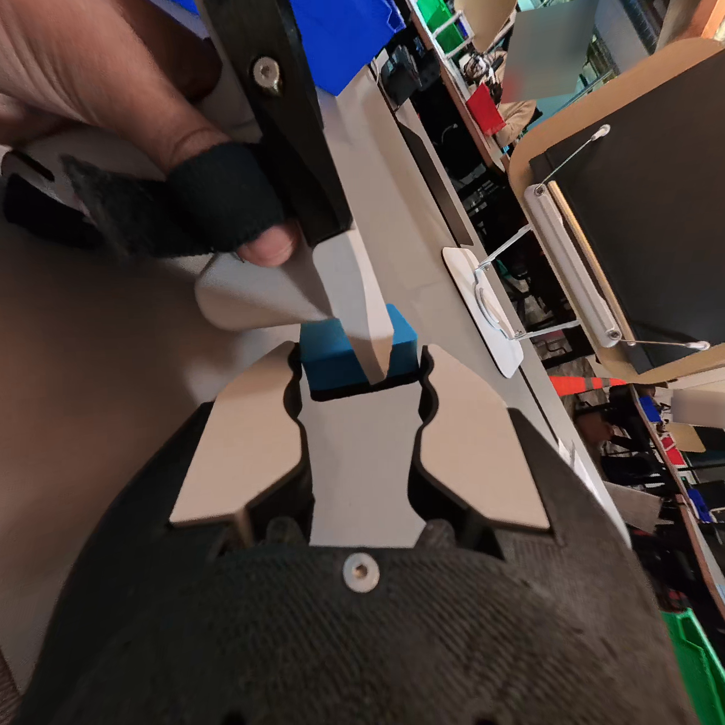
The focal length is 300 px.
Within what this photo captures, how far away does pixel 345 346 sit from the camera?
11.9 centimetres

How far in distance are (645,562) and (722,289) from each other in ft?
10.539

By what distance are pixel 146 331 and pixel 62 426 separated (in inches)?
1.95

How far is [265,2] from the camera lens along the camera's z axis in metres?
0.066

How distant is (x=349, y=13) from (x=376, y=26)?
0.038 m

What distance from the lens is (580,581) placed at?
0.054 meters

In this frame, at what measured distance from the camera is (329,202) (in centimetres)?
8.3

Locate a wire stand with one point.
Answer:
(487, 312)

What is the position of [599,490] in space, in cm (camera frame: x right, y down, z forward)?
(47.2, 25.5, 60.5)

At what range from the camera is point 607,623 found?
49mm

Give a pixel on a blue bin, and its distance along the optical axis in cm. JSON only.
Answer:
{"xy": [341, 43], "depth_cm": 32.1}

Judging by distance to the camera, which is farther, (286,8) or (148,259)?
(148,259)

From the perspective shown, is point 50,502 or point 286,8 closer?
point 286,8

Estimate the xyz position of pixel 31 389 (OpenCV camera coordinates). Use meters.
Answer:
(-0.118, 0.010, 0.109)

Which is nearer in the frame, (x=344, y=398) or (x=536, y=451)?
(x=536, y=451)

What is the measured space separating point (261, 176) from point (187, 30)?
5.3 cm

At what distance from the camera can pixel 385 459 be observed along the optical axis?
22.1 cm

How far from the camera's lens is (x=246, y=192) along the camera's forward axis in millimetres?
81

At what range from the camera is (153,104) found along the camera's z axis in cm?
7.6
